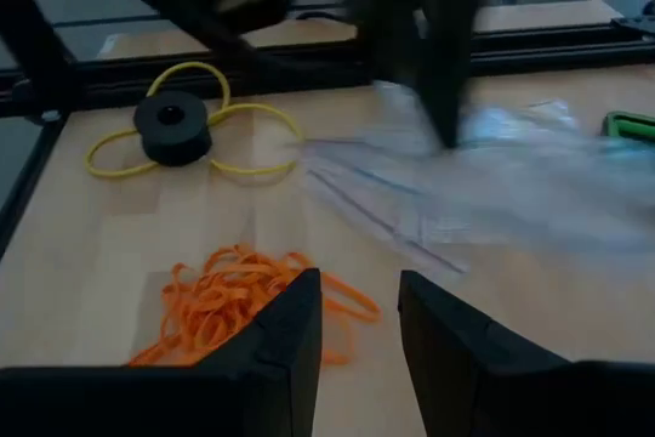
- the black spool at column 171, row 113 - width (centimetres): 6
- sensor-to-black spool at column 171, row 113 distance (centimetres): 37
